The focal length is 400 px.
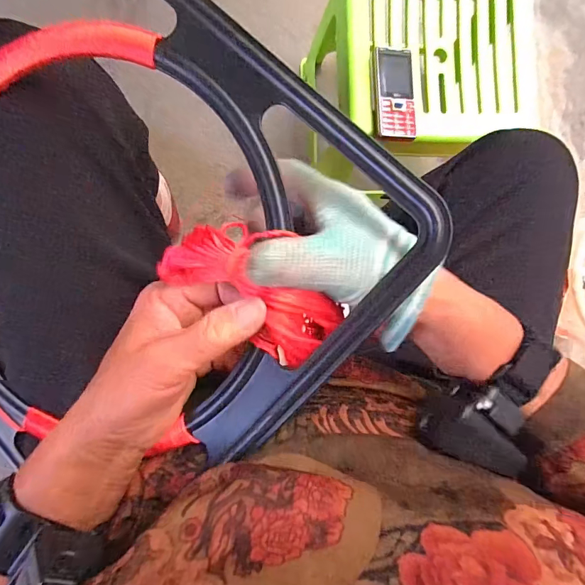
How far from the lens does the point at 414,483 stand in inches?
7.99

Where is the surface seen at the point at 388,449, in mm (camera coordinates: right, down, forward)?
(54, 88, 221)

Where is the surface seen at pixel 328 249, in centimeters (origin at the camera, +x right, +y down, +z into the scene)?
(1.9, -2.3, 21.2)

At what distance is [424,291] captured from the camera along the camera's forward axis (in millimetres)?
220

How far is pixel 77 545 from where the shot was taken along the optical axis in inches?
7.76

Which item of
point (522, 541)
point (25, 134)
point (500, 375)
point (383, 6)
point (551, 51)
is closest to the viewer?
point (522, 541)

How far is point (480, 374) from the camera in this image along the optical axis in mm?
246

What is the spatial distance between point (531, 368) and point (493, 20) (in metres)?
0.566

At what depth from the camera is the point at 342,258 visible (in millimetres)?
212

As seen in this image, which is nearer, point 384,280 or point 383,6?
point 384,280

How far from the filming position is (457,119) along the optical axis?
0.555 m

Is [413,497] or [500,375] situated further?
[500,375]

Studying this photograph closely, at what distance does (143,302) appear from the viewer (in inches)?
9.38

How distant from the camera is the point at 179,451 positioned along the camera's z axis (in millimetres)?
268

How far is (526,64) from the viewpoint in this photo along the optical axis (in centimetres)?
57.2

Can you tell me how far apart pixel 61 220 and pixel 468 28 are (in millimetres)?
601

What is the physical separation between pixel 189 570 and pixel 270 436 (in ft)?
0.272

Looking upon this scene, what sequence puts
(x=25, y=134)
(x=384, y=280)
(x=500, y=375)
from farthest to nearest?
1. (x=25, y=134)
2. (x=500, y=375)
3. (x=384, y=280)

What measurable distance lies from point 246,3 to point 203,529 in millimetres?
894

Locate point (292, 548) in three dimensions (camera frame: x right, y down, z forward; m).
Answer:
(0.000, 0.111, 0.172)

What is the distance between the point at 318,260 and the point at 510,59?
56.8 centimetres

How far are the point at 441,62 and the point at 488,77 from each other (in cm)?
7.1

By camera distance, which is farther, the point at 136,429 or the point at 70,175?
the point at 70,175
